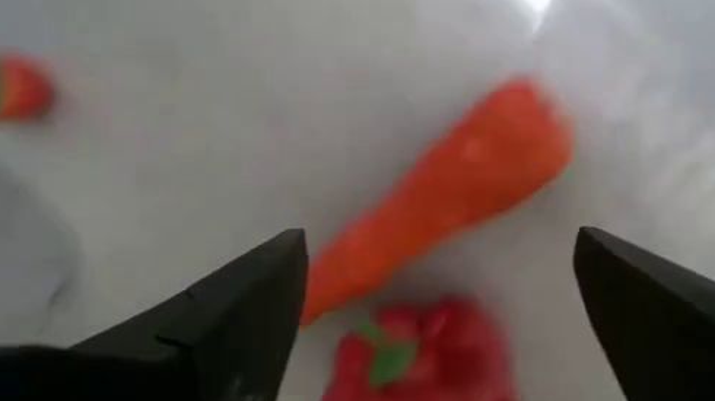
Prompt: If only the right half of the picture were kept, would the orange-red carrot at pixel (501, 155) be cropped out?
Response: no

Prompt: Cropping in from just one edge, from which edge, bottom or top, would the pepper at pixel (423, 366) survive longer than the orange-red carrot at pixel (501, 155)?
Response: top

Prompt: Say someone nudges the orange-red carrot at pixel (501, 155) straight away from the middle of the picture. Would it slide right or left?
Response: right

